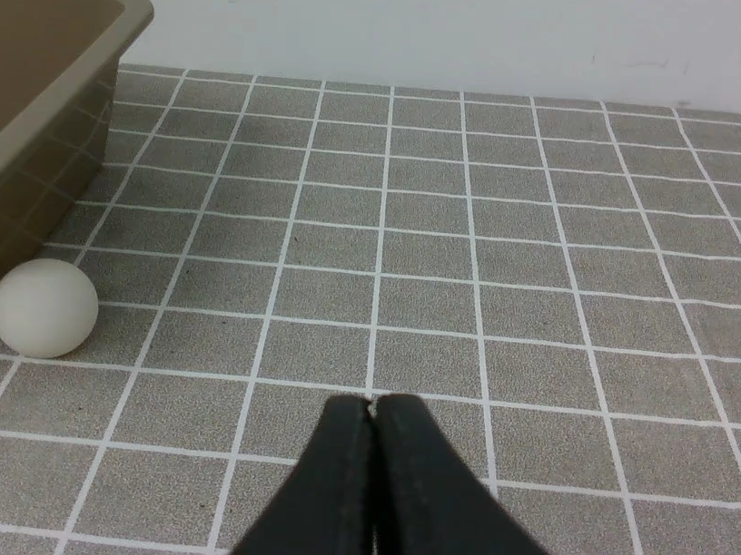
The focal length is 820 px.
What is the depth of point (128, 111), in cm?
53.0
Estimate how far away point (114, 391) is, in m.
0.332
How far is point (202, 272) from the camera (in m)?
0.396
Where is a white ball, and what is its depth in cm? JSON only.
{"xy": [44, 302], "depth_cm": 32.8}
